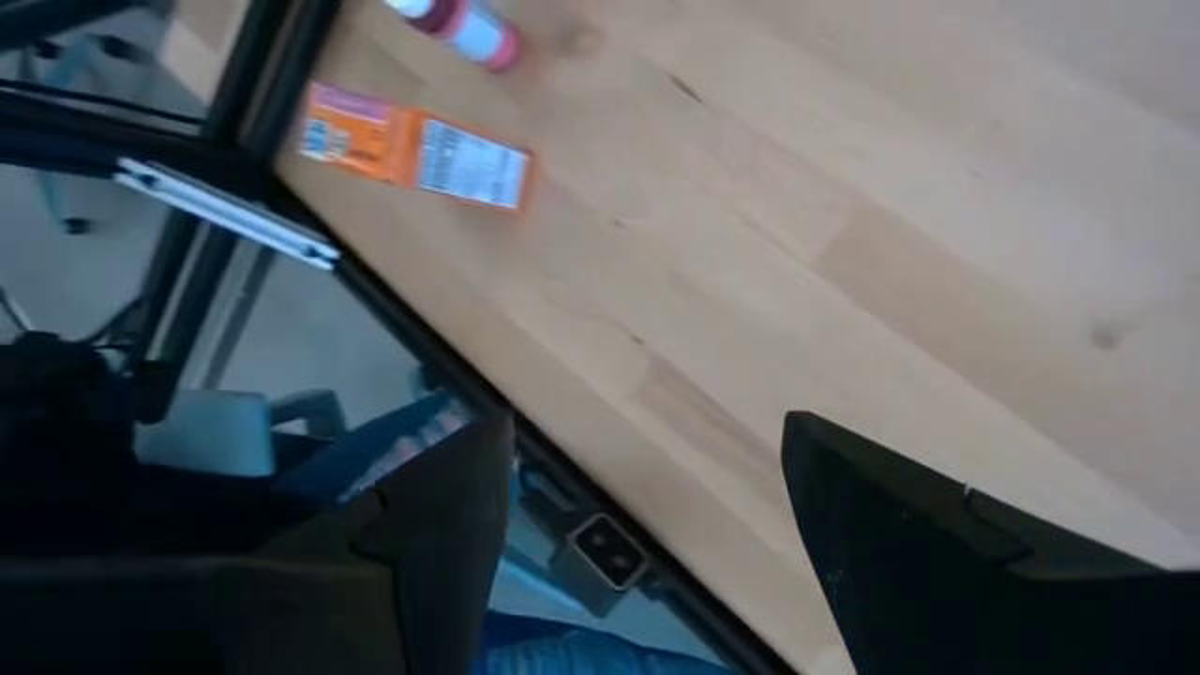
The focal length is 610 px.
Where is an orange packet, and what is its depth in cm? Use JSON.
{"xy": [417, 154], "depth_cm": 31.3}
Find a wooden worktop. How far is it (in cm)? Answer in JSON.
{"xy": [900, 244], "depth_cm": 31.6}
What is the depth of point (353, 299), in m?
0.486
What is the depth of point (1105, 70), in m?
0.275
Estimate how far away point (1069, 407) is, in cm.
28.8
